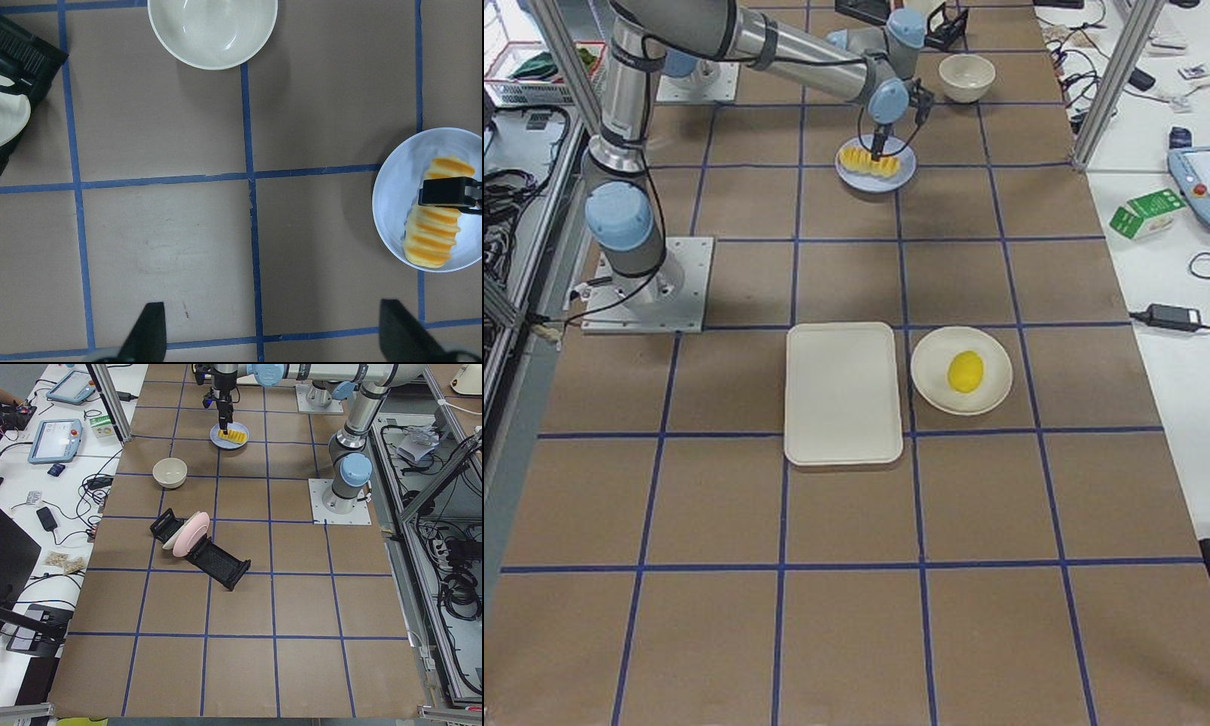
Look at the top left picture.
wrist-cam gripper alignment to the plate at pixel column 391, row 192: right: 20 centimetres, up: 1 centimetre
the bread at pixel column 437, row 229 distance (gripper tips): 38 centimetres
the plate at pixel column 391, row 192 forward offset from fingertips along the tool axis: 33 centimetres
